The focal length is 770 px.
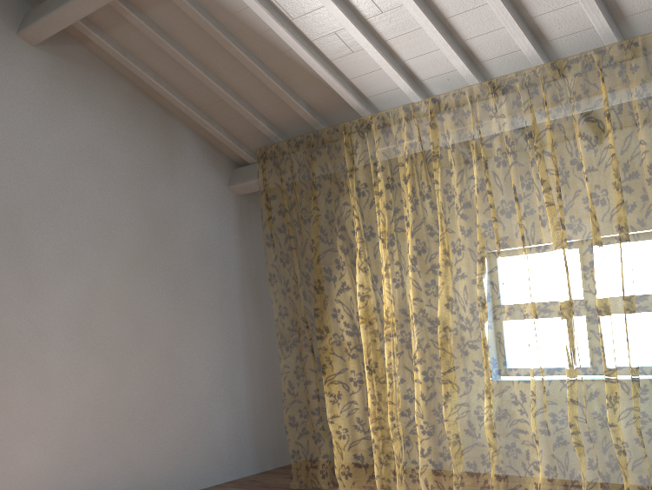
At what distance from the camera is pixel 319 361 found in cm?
1620

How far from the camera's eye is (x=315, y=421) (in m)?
16.0

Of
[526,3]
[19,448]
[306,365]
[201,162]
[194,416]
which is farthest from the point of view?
[306,365]

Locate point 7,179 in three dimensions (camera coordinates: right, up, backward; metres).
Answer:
(-2.04, 0.42, -4.93)

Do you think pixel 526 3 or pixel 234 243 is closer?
pixel 526 3

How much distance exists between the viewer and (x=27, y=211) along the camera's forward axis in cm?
500

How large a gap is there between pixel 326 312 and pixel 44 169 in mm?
19680

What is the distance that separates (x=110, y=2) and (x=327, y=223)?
38.2 ft

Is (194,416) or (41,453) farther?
(194,416)

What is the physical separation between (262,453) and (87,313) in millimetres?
1996

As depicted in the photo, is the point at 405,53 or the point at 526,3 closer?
the point at 526,3

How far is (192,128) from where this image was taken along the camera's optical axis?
6.18 metres

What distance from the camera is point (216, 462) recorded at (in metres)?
5.93

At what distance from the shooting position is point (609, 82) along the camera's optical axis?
38.5ft

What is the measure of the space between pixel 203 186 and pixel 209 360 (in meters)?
1.39

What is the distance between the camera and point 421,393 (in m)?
12.7

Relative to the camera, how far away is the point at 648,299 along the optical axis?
11501 mm

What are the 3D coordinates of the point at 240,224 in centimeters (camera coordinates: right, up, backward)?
(-72, 17, -645)

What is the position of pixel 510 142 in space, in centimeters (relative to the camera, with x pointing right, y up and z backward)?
(307, 170, -1299)

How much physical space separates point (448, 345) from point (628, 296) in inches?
195

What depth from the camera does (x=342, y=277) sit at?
1574 centimetres

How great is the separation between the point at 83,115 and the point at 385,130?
32.6 ft

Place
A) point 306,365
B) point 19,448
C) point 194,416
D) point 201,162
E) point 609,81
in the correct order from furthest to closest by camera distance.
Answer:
point 306,365, point 609,81, point 201,162, point 194,416, point 19,448
